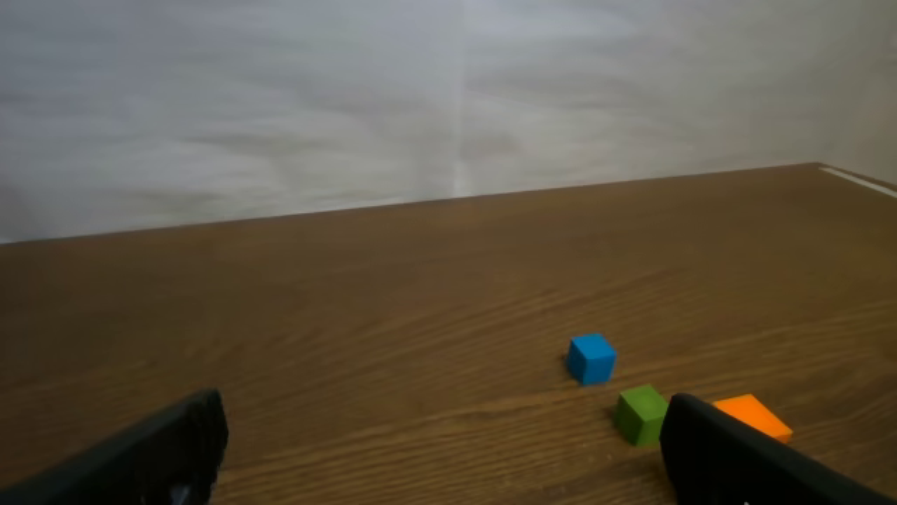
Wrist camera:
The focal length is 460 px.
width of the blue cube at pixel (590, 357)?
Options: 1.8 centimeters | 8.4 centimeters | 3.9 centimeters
3.9 centimeters
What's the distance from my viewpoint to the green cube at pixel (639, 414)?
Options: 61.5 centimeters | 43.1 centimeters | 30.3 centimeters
30.3 centimeters
